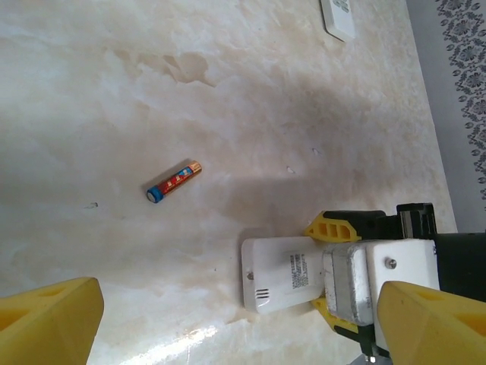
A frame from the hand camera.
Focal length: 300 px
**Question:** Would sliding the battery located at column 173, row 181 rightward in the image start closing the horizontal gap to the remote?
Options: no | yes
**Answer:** yes

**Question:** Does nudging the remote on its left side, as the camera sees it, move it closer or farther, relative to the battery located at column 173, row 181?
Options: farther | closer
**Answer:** farther

